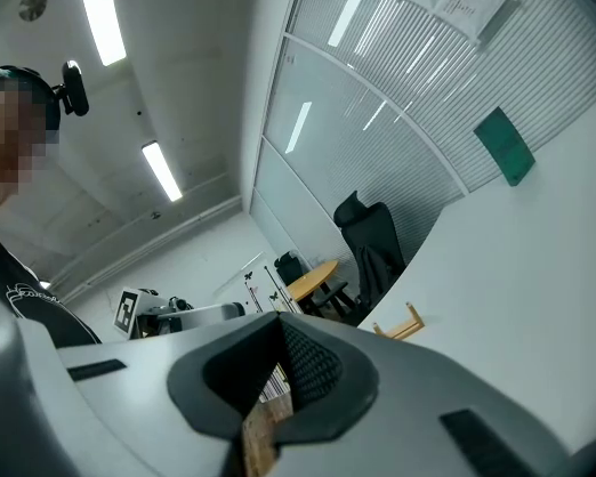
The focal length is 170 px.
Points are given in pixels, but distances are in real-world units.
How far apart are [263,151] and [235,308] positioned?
2212 mm

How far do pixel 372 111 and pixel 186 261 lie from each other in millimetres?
3836

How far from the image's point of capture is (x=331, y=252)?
2054 millimetres

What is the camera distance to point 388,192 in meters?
1.10

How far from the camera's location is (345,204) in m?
1.20

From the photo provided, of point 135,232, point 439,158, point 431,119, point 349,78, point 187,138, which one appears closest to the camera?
point 431,119

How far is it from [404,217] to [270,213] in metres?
2.17

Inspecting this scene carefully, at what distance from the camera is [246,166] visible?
2537 mm

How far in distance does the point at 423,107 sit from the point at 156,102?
2832 mm

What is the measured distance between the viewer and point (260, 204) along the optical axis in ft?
9.80

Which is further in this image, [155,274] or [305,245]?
[155,274]

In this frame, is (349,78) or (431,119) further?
(349,78)

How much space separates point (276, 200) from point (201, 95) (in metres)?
1.96

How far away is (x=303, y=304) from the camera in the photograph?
2.18 meters

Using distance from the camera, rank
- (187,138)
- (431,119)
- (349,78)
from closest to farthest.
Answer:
(431,119), (349,78), (187,138)

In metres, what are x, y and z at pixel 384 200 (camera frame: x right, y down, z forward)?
(0.619, -0.267, 1.159)

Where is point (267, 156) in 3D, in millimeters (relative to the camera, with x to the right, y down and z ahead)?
(-370, -1022, 1999)

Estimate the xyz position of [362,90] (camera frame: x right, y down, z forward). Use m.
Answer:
(0.407, -0.877, 0.809)

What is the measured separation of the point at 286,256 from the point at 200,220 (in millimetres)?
1894

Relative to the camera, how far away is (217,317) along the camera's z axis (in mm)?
167

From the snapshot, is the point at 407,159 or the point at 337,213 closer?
the point at 407,159

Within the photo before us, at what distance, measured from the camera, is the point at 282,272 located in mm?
3353

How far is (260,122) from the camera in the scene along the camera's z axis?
1.65 meters
